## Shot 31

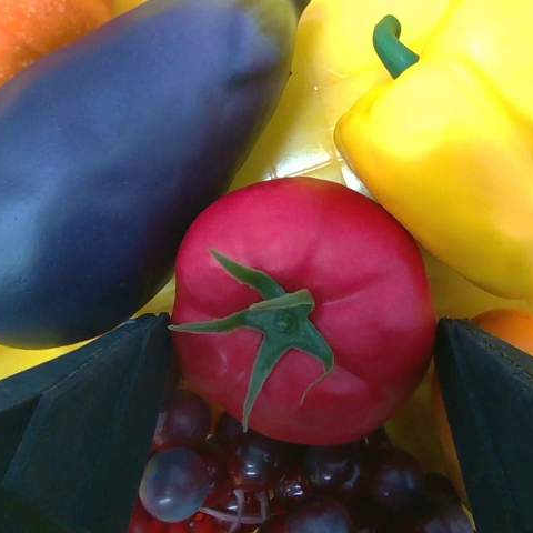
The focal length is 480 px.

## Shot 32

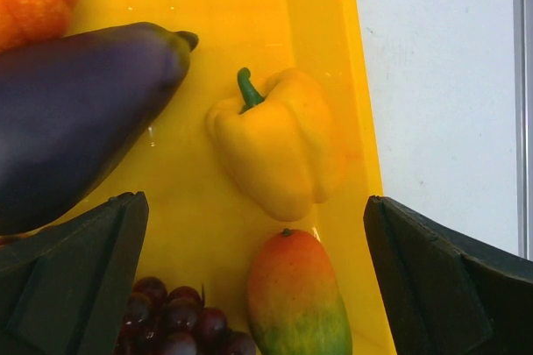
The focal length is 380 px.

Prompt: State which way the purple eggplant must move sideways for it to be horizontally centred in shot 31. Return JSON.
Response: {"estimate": "right"}

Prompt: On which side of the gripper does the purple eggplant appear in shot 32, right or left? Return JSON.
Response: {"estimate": "left"}

